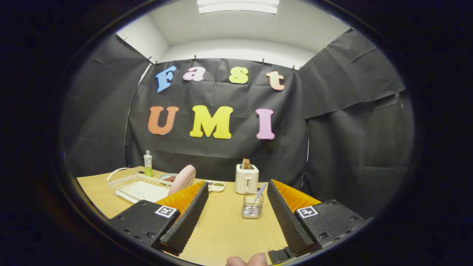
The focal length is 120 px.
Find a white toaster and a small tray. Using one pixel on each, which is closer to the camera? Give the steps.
White toaster: pixel (247, 178), depth ≈ 58.8 cm
Small tray: pixel (216, 185), depth ≈ 68.0 cm
Compare the depths: 58.8 < 68.0
Closer to the camera: white toaster
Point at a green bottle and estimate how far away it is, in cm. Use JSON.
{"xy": [148, 164], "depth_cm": 59.8}
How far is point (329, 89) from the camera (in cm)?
68.9
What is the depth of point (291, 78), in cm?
108.9
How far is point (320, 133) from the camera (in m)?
0.82
